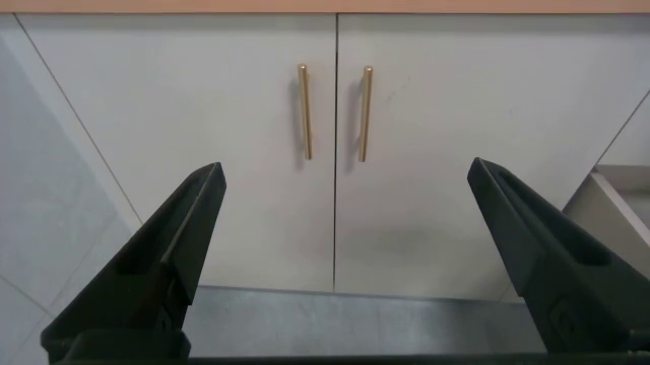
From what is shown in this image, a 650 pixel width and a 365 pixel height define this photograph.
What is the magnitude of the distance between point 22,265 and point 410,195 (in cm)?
57.9

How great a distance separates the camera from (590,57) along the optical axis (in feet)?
1.24

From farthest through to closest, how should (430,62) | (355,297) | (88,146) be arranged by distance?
(355,297) → (88,146) → (430,62)

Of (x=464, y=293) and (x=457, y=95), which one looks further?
(x=464, y=293)

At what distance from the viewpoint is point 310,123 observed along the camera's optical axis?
42.7 cm

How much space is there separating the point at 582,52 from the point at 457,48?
0.482 ft

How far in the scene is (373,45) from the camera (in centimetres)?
37.7

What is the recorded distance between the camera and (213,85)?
423mm

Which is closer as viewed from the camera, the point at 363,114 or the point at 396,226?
the point at 363,114

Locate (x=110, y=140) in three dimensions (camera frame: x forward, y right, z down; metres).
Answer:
(0.492, -0.325, -0.070)

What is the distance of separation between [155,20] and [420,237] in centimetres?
54.1

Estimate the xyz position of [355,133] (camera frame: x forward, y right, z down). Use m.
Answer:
(0.468, 0.045, -0.076)

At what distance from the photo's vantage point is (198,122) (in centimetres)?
46.2

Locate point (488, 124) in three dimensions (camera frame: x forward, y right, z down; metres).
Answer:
(0.448, 0.226, -0.086)

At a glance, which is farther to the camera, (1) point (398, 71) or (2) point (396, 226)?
(2) point (396, 226)

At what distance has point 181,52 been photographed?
0.39 m

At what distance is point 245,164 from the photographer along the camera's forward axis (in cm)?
51.6

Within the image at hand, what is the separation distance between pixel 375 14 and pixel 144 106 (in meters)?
0.33

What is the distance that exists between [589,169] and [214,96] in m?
0.57

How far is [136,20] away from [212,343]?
2.335 feet

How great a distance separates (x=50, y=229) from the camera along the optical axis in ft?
1.58

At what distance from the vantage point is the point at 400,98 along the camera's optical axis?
0.43 meters

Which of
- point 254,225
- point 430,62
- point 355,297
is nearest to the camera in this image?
point 430,62
